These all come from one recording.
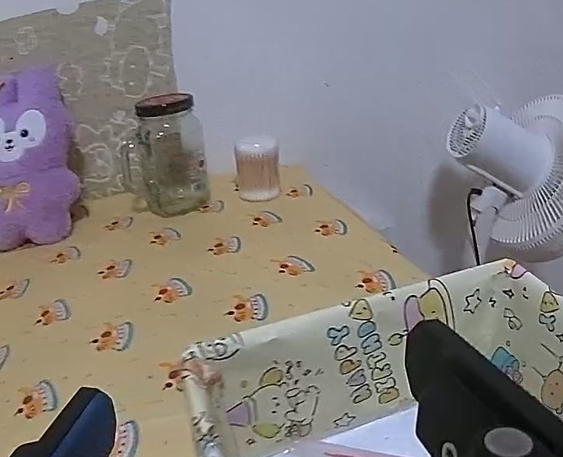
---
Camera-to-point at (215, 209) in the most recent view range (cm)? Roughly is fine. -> 60
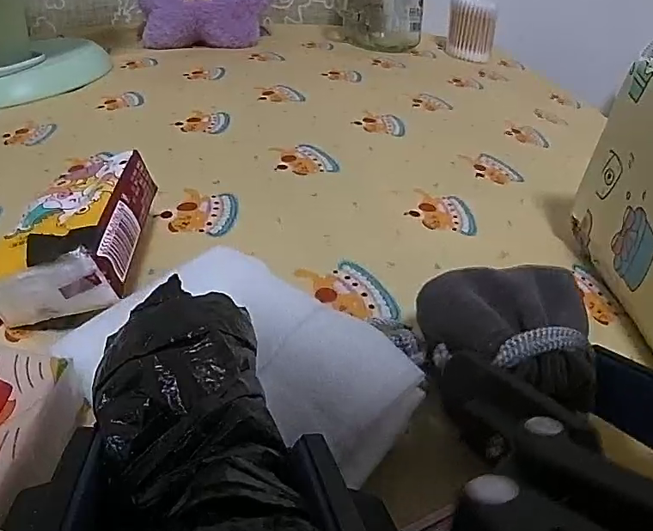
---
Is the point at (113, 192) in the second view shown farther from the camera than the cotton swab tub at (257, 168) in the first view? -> Nope
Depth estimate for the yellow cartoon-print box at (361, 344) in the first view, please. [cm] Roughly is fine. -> 24
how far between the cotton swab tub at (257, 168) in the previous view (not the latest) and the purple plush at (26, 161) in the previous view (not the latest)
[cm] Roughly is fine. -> 29
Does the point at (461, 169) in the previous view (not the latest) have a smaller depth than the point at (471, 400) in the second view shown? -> Nope
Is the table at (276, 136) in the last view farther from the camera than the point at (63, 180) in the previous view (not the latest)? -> Nope
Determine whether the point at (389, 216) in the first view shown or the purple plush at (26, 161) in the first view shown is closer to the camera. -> purple plush at (26, 161) in the first view shown
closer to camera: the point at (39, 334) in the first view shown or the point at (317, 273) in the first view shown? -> point at (39, 334) in the first view shown
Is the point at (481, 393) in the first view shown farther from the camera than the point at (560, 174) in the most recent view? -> Nope
